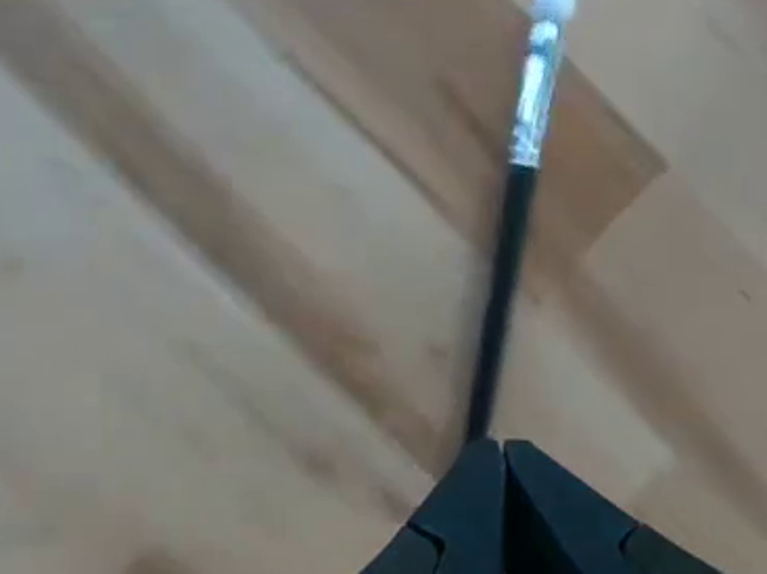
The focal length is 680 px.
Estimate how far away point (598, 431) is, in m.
0.154
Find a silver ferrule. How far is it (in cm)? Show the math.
Position in the image: (546, 34)
Opposite edges: (522, 166), (549, 20)
Size in pixels = √((549 - 522)² + (166 - 20)²) = 148 px
Physical size ≈ 3.1 cm
Depth = focal length · physical size / size in pixels = 680 · 3.1 / 148 = 14.2 cm
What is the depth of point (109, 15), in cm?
14.1
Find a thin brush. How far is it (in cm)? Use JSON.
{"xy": [519, 195], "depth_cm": 14.8}
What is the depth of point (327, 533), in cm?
15.5
